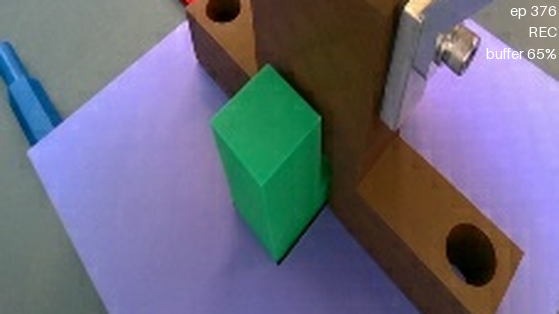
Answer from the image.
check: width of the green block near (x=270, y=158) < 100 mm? yes
